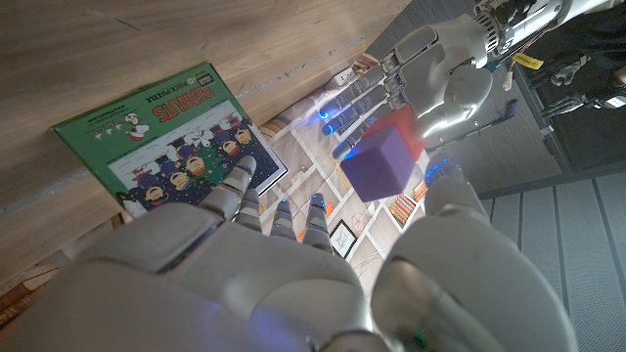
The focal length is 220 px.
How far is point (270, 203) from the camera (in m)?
0.66
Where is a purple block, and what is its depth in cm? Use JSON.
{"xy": [377, 165], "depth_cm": 16.6}
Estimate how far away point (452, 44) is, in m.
0.25
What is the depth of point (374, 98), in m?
0.28
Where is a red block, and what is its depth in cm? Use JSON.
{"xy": [401, 117], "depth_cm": 19.6}
